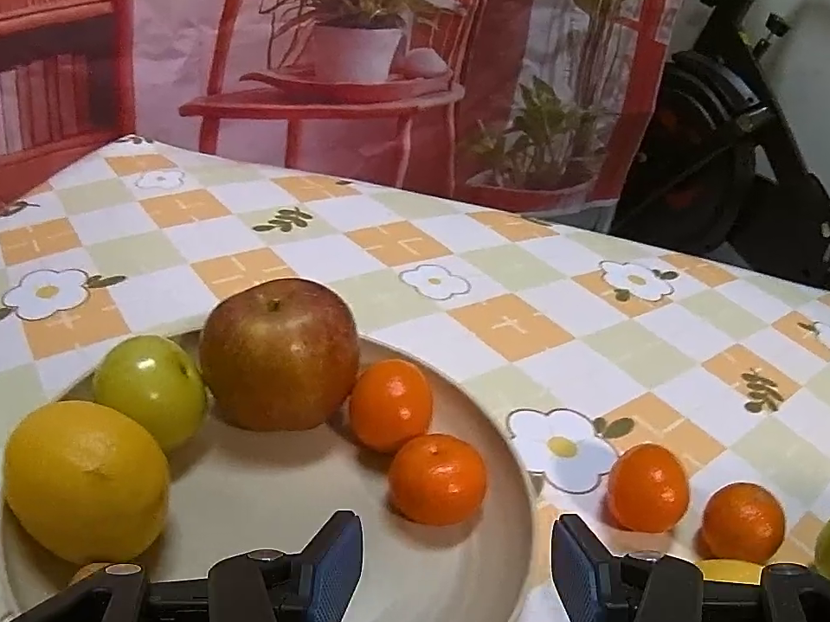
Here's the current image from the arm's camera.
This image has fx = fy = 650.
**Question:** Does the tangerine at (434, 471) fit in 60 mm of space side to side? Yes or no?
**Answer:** Yes

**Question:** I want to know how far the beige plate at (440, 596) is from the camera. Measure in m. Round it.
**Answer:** That's 0.22 m.

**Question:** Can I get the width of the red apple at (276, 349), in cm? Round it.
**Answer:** Roughly 6 cm.

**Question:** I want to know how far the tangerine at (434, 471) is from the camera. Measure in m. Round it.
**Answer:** Roughly 0.23 m.

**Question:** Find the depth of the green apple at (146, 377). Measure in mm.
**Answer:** Its depth is about 223 mm.

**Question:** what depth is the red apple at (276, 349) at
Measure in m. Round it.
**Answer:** Depth: 0.23 m.

